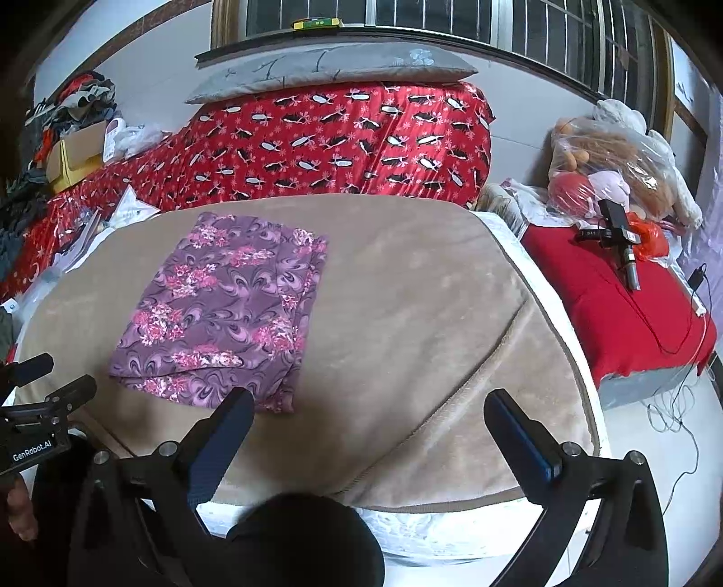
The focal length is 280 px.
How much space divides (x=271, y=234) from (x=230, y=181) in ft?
1.28

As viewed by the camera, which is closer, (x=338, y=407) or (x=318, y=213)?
(x=338, y=407)

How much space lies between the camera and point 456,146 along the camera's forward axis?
1.783ft

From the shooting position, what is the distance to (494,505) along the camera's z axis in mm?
185

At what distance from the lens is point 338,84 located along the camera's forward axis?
1.515ft

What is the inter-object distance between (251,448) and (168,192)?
76.7 centimetres

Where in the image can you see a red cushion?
(633, 307)

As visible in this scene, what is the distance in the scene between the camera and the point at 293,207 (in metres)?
0.52

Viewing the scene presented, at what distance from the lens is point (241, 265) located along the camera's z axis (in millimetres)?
309

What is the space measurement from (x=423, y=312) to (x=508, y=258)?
200 mm

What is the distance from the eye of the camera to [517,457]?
7.1 centimetres

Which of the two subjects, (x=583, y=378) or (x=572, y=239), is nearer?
(x=583, y=378)

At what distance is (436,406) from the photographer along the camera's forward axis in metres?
0.23

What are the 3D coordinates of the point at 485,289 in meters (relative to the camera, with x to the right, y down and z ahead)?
(0.156, -0.025, 0.341)

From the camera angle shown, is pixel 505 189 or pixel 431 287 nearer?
pixel 431 287

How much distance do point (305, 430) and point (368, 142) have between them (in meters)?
0.58

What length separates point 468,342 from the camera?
282mm

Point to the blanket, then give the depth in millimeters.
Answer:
[406,294], 336 millimeters

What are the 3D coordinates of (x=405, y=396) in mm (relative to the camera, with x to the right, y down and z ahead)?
(35, 79, 243)
